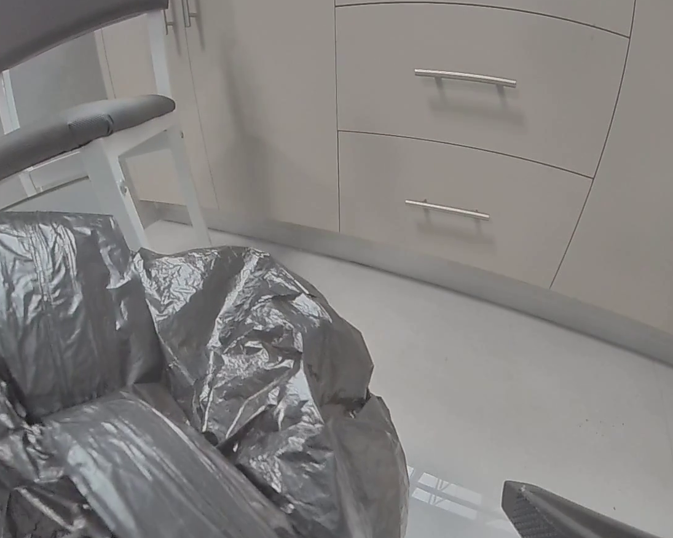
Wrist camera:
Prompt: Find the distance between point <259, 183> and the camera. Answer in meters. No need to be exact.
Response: That's 0.76 m.

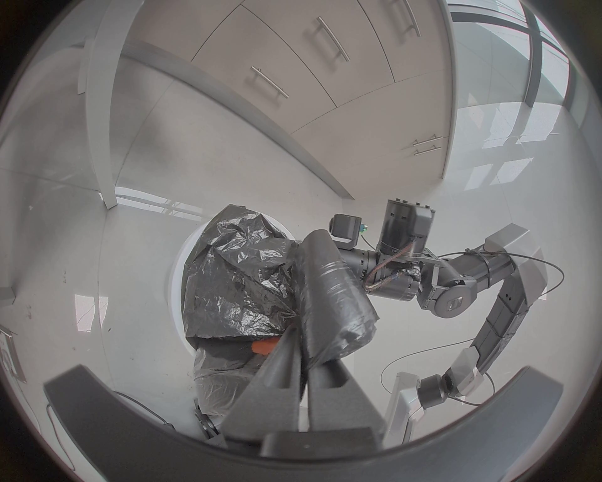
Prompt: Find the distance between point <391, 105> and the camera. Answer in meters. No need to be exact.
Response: That's 0.44 m.

